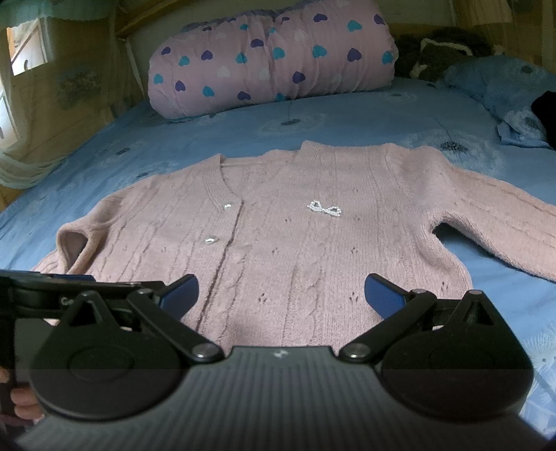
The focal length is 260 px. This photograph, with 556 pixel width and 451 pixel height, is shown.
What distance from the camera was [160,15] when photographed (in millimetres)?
1016

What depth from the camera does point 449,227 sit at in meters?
0.205

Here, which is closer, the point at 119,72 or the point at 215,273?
the point at 215,273

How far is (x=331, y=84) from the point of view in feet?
2.311

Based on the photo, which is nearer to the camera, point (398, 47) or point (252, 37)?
point (252, 37)

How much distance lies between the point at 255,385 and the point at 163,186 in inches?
16.38

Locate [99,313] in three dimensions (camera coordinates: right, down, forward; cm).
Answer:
(-5.9, 3.2, 6.4)

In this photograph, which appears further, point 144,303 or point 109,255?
point 109,255

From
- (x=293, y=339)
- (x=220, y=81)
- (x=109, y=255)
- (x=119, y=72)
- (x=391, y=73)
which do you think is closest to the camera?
(x=293, y=339)

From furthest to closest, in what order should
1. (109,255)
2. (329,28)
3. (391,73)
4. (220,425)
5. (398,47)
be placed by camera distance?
1. (398,47)
2. (391,73)
3. (329,28)
4. (109,255)
5. (220,425)

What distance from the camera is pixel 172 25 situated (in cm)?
109.2

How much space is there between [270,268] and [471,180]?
25.4 centimetres

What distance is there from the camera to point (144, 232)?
0.304 m

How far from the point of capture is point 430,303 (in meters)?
0.076

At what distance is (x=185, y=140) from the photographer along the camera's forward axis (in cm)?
64.7

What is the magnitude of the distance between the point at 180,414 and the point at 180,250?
0.791ft

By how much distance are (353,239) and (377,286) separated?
10.6 centimetres

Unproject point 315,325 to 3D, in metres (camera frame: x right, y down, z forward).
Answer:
(0.023, 0.075, 0.162)

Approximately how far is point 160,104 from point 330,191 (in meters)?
0.815

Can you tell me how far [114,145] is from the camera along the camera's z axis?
2.917 feet

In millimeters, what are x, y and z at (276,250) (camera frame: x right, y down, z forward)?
(-5, 33, 231)

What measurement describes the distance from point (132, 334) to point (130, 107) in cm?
168.1

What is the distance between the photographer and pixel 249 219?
0.279 meters
